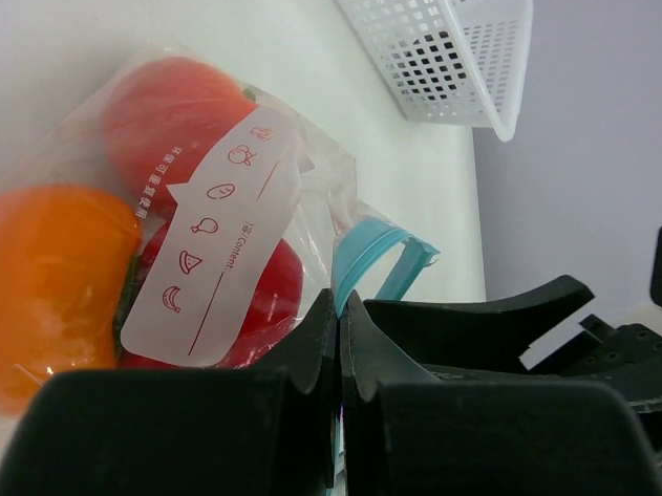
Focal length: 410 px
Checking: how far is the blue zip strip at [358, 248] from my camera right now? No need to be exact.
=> 5 inches or so.
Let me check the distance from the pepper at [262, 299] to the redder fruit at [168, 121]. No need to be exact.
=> About 3 inches, straight-line.
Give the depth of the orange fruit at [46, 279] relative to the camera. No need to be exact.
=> Around 5 inches.
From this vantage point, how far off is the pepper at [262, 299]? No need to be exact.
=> About 6 inches from the camera.
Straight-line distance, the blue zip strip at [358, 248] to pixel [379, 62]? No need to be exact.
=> About 12 inches.
